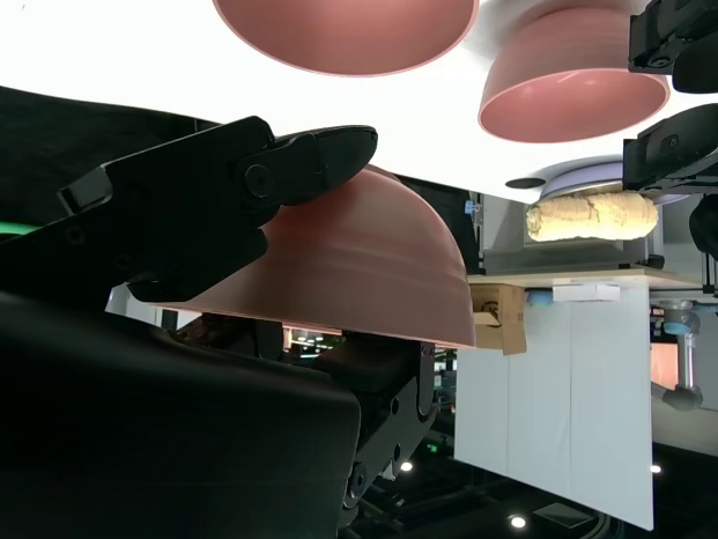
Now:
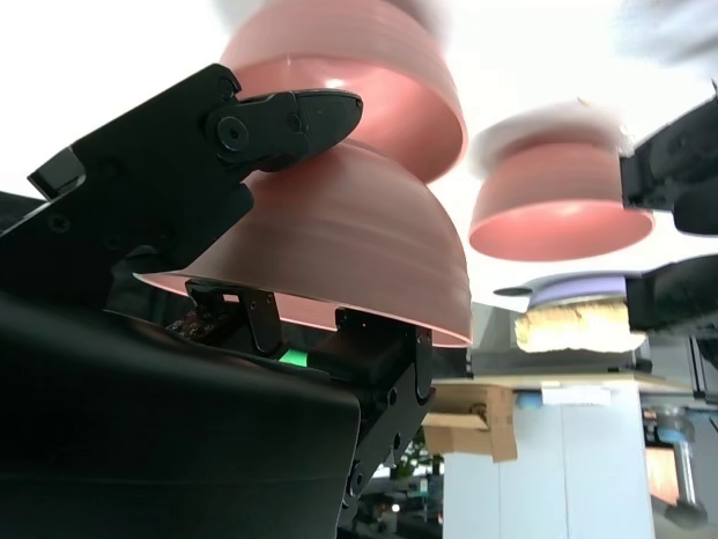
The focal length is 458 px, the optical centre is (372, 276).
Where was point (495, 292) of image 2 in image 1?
[507, 183]
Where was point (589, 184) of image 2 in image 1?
[602, 51]
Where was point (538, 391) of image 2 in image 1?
[549, 289]
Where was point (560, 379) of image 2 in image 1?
[571, 277]
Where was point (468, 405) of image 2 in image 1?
[481, 303]
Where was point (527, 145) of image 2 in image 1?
[542, 14]
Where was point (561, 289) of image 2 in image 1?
[573, 178]
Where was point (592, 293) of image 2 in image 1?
[605, 180]
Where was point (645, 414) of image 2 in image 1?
[654, 311]
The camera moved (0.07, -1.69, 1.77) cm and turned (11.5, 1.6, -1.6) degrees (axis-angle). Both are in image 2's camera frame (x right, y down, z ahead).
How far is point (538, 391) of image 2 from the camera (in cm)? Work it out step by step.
In image 1: (549, 289)
Lens distortion: small
With the camera's turn undone = (549, 289) rotated by (-11.5, -1.6, 1.6) degrees = (537, 387)
Parallax in y = 387 − 391 = -4 px, too small to triangulate
Depth by eye ≈ 191.8 cm
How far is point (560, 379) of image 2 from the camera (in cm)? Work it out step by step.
In image 1: (571, 277)
Lens distortion: small
With the camera's turn undone = (571, 277) rotated by (-11.5, -1.6, 1.6) degrees = (559, 375)
Parallax in y = 375 − 379 = -4 px, too small to triangulate
Depth by eye ≈ 164.8 cm
